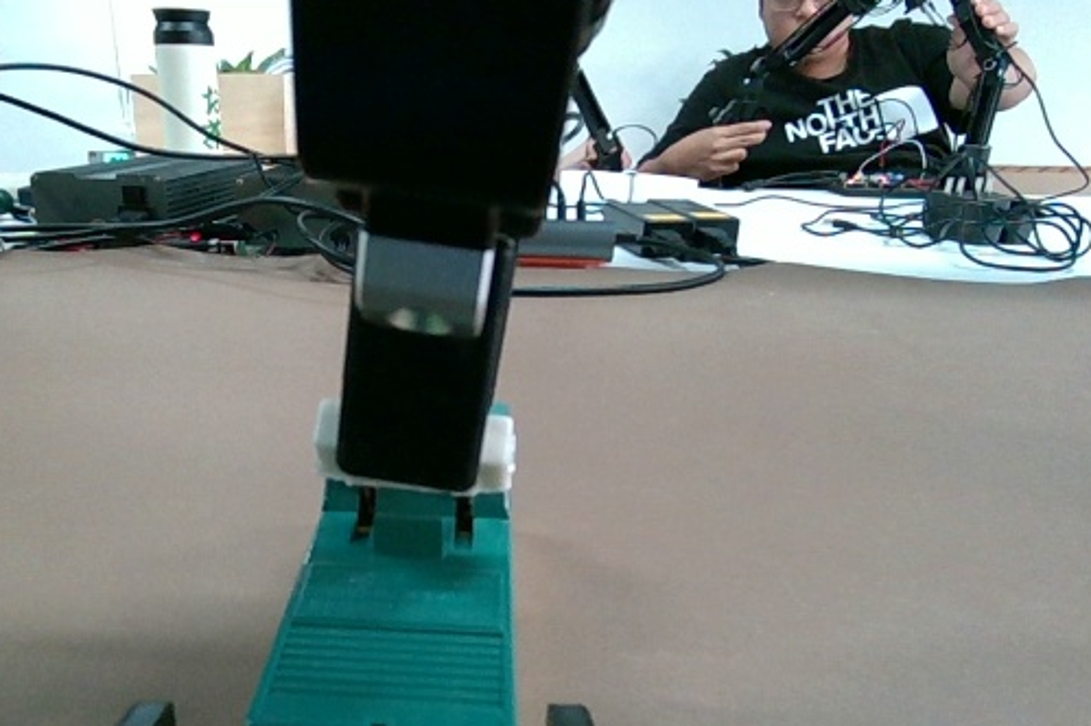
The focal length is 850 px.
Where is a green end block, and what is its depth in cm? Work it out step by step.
Position in the image: (383, 713)
Opposite edges: (267, 666), (515, 682)
Size in pixels = sqrt((515 - 267)^2 + (682 - 666)^2) = 249 px
Real size: about 4.3 cm
Depth = focal length * real size / size in pixels = 850 * 4.3 / 249 = 14.7 cm
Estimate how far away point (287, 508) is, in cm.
26.2
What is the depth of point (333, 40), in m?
0.115
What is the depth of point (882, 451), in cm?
30.7
